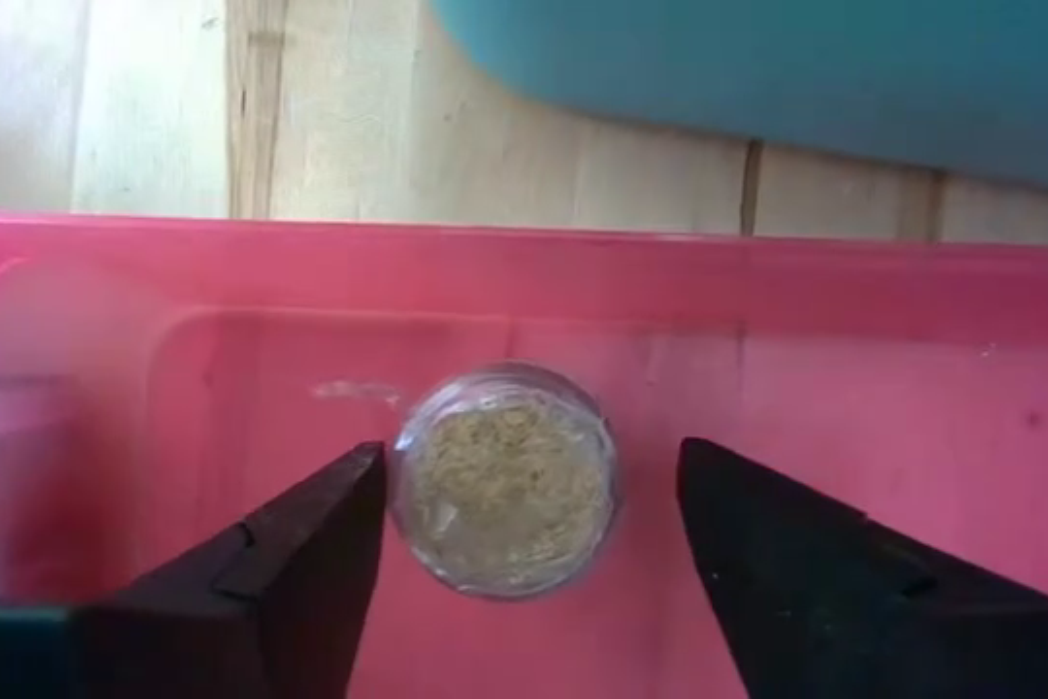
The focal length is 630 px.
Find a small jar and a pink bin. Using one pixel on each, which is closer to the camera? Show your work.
Small jar: at (503, 465), depth ≈ 9.5 cm
Pink bin: at (241, 342), depth ≈ 15.9 cm
Comparison: 9.5 < 15.9
Closer to the camera: small jar
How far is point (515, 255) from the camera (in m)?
0.111
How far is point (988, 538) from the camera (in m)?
0.144
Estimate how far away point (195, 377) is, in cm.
15.9
